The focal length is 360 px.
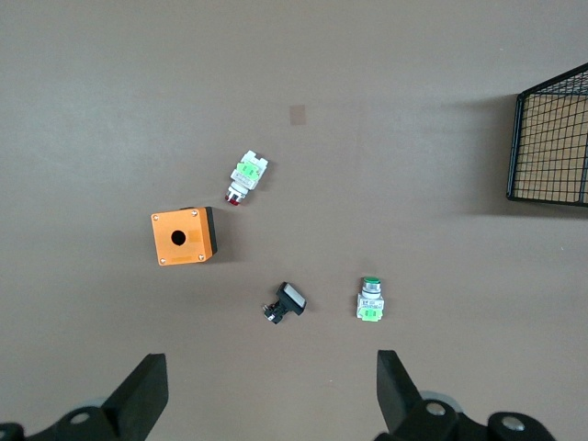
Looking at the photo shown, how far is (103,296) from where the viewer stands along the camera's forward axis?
599 mm

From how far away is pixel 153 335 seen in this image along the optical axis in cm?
60.4

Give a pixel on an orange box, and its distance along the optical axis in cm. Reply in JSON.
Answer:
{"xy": [183, 236], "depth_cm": 52.2}

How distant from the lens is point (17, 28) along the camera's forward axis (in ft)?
1.797

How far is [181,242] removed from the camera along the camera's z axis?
1.711 ft

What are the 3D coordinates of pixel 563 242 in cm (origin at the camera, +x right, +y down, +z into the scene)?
(41.2, 2.7, 54.5)

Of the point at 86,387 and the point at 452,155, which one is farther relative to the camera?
the point at 86,387

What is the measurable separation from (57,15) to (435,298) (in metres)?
0.735

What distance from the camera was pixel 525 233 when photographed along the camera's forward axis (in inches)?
21.53

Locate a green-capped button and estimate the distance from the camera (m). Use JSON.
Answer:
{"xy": [369, 300], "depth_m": 0.547}

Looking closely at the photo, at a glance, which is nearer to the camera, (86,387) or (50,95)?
(50,95)

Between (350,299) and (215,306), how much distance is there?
0.223m

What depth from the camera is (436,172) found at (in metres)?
0.542

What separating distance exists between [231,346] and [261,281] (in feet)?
0.412

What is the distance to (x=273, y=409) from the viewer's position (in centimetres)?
61.0

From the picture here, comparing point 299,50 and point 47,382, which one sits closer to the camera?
point 299,50

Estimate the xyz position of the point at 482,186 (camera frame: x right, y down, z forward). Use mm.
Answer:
(284, -58, 541)

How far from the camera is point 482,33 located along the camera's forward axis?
0.513 m

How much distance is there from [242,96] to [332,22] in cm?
17.2

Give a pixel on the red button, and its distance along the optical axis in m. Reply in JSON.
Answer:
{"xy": [245, 175], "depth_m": 0.533}
